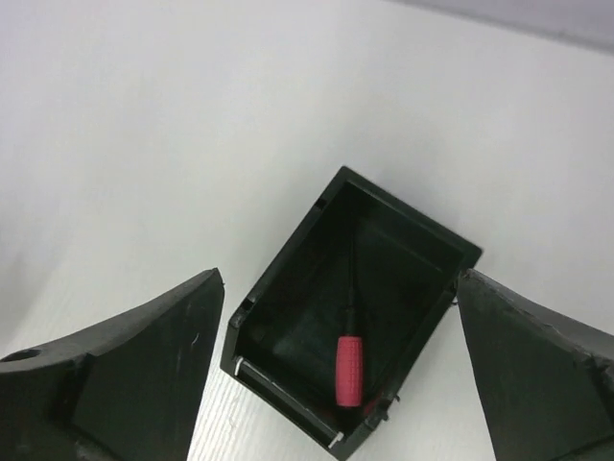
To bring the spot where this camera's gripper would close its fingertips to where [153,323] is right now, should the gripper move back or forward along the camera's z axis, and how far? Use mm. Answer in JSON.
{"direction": "back", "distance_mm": 50}

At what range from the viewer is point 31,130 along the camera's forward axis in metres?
0.455

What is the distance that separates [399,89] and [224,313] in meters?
0.272

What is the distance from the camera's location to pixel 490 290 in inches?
4.51

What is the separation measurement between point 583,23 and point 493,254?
237 mm

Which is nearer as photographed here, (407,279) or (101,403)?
(101,403)

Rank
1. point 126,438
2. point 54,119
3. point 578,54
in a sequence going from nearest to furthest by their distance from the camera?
point 126,438
point 578,54
point 54,119

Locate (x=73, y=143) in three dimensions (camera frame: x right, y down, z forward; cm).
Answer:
(-23.7, -8.9, 44.3)

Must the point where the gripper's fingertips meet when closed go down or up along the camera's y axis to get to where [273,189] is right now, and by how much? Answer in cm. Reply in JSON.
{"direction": "up", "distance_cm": 5.6}

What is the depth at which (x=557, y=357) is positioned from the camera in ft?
0.250

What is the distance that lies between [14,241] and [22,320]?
0.256 feet

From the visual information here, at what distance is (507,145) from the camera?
0.375 meters

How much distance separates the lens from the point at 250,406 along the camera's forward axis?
348 mm

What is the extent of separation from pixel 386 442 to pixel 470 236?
0.609 ft

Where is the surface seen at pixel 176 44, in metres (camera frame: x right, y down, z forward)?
(-0.140, -0.200, 0.460)

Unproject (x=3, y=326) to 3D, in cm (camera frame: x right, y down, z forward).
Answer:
(-27.5, 8.7, 40.0)

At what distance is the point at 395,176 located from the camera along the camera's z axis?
383 millimetres

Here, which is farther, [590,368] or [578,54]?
[578,54]

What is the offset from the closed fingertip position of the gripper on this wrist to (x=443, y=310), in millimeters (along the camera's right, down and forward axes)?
(81, 37, 124)

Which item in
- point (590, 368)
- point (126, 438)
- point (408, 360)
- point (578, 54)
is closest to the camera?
point (590, 368)

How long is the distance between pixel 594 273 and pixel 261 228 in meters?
0.295

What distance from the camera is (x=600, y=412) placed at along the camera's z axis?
0.063 m

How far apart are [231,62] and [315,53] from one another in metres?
0.088

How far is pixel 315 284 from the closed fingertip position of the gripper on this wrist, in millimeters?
219

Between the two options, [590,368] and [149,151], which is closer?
[590,368]

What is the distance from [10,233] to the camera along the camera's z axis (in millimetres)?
425

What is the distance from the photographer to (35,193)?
17.06 inches
